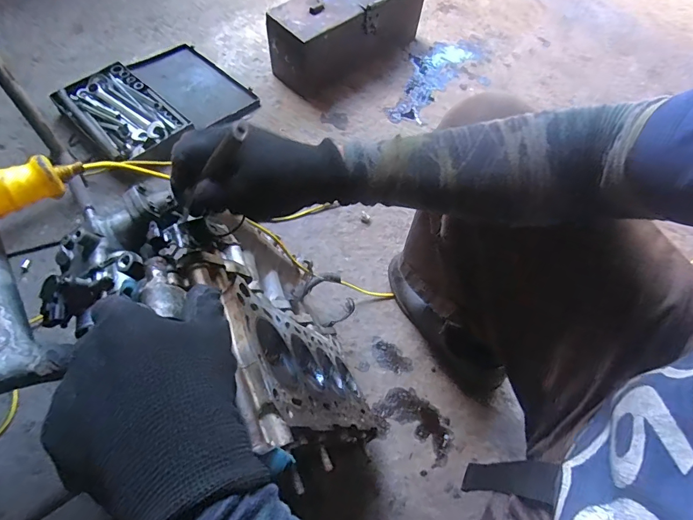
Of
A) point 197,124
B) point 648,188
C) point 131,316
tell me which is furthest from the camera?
point 197,124

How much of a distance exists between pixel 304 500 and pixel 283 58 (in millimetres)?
1004

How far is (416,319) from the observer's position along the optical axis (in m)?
0.794

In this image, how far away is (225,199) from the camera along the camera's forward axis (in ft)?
1.076

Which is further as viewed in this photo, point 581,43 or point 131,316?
point 581,43

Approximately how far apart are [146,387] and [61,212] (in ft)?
2.813

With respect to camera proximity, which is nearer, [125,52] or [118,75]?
[118,75]

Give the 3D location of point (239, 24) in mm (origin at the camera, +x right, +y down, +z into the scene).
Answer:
(-342, -750, 1258)

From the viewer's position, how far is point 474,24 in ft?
4.492

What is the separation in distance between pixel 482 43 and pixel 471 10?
0.665 ft

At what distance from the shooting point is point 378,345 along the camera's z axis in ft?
2.564

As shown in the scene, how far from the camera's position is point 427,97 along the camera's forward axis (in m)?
1.140

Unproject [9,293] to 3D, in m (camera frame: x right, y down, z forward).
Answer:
(-0.245, 0.024, 0.290)

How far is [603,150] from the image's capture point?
30.0 cm

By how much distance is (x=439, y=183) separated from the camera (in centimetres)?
33.6

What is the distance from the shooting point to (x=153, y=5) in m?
1.290

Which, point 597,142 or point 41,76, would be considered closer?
point 597,142

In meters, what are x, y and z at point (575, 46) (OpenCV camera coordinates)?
(0.737, -0.692, 1.325)

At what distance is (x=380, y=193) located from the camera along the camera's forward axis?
0.349 m

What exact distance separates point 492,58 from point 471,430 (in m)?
1.105

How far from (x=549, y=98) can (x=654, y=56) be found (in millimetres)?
435

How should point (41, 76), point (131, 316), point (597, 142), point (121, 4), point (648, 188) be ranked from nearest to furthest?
point (131, 316)
point (648, 188)
point (597, 142)
point (41, 76)
point (121, 4)

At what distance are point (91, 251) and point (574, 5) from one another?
169.4cm
